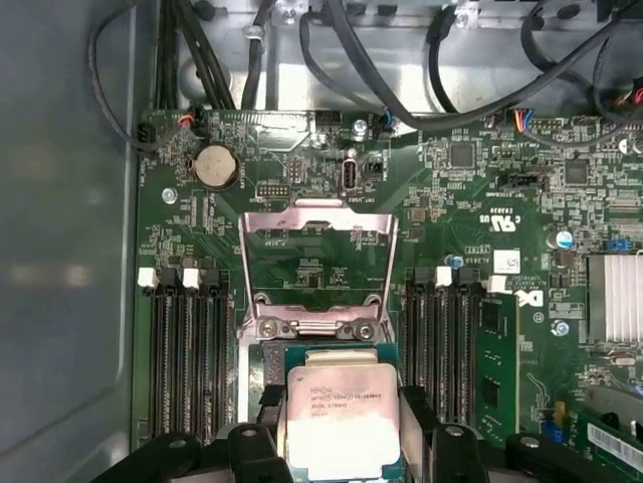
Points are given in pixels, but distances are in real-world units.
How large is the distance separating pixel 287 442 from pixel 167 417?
7.2 cm

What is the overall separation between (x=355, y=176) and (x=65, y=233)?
121 mm

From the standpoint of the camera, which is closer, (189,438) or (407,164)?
(189,438)

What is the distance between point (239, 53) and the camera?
21.8 centimetres

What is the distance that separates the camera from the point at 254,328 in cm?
19.2

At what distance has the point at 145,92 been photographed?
0.207m

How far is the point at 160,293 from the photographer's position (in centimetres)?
18.9

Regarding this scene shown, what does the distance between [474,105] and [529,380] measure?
145mm

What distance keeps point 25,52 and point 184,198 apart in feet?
0.286

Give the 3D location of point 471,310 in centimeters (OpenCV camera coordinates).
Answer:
(7.3, 3.1, 19.1)

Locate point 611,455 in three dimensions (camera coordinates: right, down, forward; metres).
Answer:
(0.114, 0.082, 0.154)

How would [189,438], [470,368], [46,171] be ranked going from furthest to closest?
1. [470,368]
2. [46,171]
3. [189,438]

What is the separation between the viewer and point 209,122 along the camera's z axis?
0.657ft

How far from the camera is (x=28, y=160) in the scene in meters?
0.124

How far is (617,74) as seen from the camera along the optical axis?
0.208 meters

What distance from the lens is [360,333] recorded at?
0.189 meters

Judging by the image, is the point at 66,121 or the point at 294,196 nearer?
the point at 66,121
